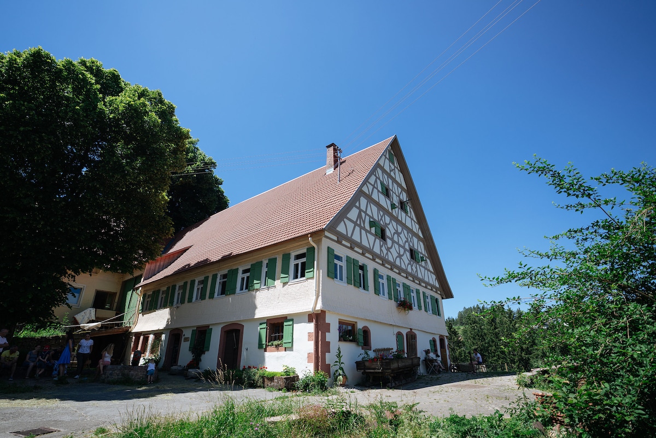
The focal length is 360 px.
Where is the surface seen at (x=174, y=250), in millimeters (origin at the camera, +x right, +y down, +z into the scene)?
(-10173, 2067, 23797)

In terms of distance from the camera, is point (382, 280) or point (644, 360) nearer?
point (644, 360)

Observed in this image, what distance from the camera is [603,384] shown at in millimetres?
4363

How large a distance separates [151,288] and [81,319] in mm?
4772

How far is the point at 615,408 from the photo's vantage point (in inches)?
166

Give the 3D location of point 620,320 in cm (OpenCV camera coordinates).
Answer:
(363, 125, 445)

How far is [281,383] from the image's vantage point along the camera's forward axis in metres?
11.7

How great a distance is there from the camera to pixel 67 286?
14.6 meters

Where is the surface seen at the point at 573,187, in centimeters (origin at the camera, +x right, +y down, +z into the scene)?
(384, -49, 561)

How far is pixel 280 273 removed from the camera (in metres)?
14.6

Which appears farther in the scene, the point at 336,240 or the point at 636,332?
the point at 336,240

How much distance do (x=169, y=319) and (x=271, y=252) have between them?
8222mm

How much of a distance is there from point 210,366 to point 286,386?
5586mm

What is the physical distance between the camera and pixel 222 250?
1816 centimetres

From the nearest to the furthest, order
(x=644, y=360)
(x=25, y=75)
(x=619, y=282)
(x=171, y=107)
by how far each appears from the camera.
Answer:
(x=644, y=360), (x=619, y=282), (x=25, y=75), (x=171, y=107)

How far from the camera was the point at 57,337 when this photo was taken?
19047mm

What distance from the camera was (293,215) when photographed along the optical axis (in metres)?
16.7

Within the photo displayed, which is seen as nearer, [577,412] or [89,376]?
[577,412]

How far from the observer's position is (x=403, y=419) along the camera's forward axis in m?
6.36

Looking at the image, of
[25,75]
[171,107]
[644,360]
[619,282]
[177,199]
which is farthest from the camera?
[177,199]

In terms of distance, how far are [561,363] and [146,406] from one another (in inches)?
314

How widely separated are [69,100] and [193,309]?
1044 cm

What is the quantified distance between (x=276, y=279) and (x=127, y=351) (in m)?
14.2
